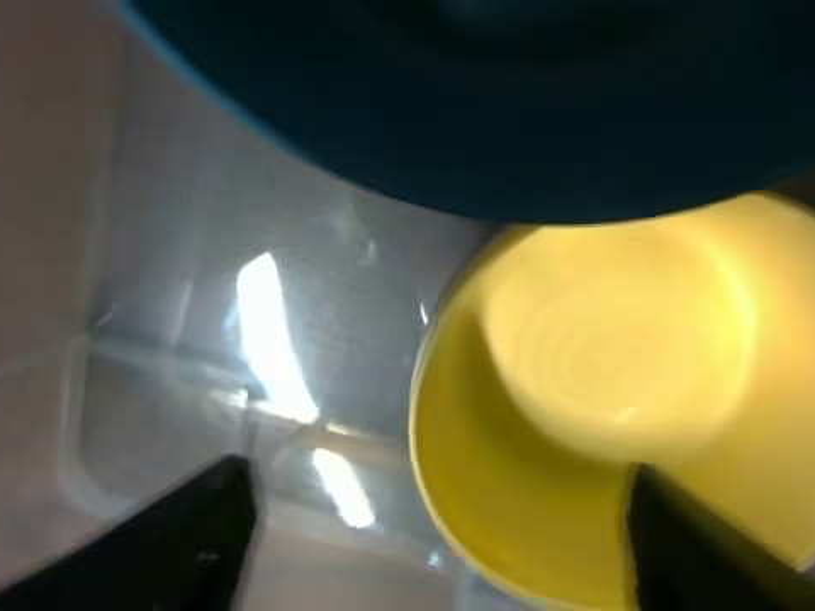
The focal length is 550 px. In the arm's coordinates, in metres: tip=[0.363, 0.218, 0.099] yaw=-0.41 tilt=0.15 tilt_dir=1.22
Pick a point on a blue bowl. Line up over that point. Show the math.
Blue bowl: at (576, 102)
Spot straight below the gripper: (437, 317)
Offset right in the picture ~ 0.035 m
Offset up in the picture ~ 0.070 m
Picture right, in the arm's axes = (cos(yaw), sin(yaw)) = (cos(-0.41), sin(-0.41)) = (0.917, -0.399)
Picture up, in the arm's axes = (-sin(yaw), cos(yaw)) = (0.399, 0.917)
Move = offset right * picture right + offset up * picture up = 0.035 * (0.917, -0.399) + 0.070 * (0.399, 0.917) = (0.060, 0.050) m
New position = tip + move = (0.363, 0.218) + (0.060, 0.050) = (0.423, 0.268) m
Distance to move = sqrt(0.060**2 + 0.050**2) = 0.078 m
Lined up to begin with (within 0.02 m)? 0.078 >= 0.02, so no
